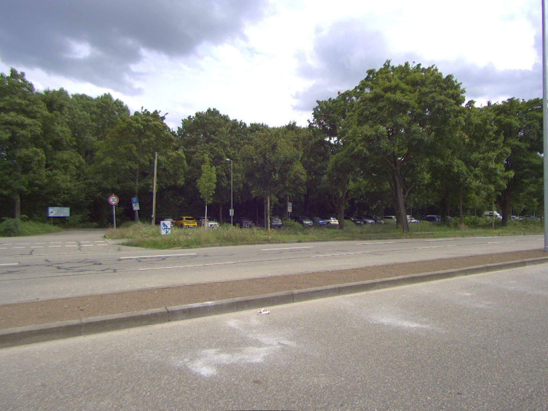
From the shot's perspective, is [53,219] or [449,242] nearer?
[449,242]

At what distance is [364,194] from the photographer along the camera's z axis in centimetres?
6358

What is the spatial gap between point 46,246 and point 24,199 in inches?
1052

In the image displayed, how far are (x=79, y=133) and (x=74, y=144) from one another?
4.01 meters

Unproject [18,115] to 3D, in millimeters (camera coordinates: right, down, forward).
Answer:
(-21325, -7180, 27545)

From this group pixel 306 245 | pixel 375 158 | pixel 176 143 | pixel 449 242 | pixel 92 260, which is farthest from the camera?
pixel 176 143

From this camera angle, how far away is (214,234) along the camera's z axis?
60.4ft

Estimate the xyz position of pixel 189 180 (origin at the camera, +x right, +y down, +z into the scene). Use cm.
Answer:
(-1102, -309, 4337)

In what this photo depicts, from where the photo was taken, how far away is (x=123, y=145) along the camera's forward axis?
33.2 metres

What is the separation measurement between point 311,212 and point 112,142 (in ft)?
105

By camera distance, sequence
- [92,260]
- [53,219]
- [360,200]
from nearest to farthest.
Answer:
[92,260] < [53,219] < [360,200]

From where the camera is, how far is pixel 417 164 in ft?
90.5

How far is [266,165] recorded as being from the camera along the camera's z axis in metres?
20.1

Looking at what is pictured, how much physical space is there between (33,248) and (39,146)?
67.0 ft

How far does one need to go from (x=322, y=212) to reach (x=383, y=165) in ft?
108

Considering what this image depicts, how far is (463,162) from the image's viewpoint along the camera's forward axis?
3652cm

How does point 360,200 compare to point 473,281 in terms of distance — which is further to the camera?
point 360,200

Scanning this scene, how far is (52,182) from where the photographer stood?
35.1 meters

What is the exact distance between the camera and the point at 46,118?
2925cm

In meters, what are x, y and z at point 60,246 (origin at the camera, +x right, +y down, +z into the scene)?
(-9.91, 1.82, 15.35)

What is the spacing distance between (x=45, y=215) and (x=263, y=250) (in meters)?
32.9

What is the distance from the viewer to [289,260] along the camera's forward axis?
10369mm

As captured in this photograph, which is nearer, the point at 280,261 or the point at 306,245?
the point at 280,261
